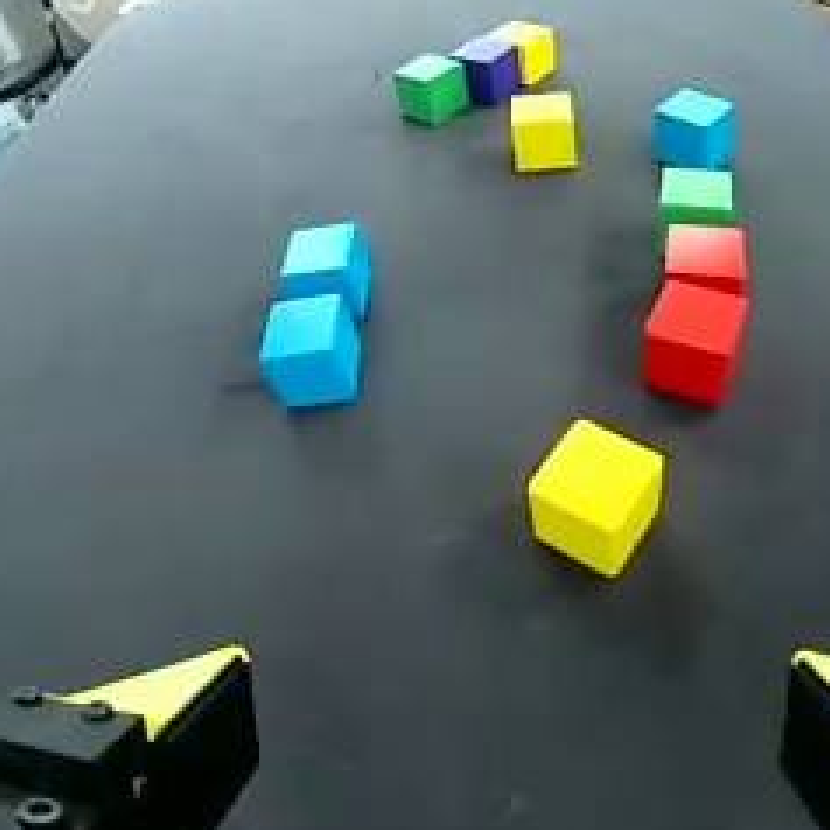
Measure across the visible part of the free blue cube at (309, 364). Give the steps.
Physical span ≈ 4.2 cm
Opposite edges: (309, 299), (309, 407)
Apparent span = 407 - 299 = 108 px
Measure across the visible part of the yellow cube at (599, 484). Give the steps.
Physical span ≈ 3.9 cm
Opposite edges: (564, 551), (624, 440)
Apparent span = √((624 - 564)² + (551 - 440)²) = 126 px
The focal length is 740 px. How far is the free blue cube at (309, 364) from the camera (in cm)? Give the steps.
Distance from the camera = focal length · physical span / apparent span = 740 · 4.2 / 108 = 28.8 cm
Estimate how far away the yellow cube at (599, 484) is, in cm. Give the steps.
Distance from the camera = focal length · physical span / apparent span = 740 · 3.9 / 126 = 22.9 cm
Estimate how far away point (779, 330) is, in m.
0.285
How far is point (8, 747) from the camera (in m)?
0.063
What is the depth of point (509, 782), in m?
0.188
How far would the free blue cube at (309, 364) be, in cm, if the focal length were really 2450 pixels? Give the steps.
Distance from the camera = focal length · physical span / apparent span = 2450 · 4.2 / 108 = 95.3 cm
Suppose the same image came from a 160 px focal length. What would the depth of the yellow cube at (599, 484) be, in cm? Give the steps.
Distance from the camera = focal length · physical span / apparent span = 160 · 3.9 / 126 = 5.0 cm
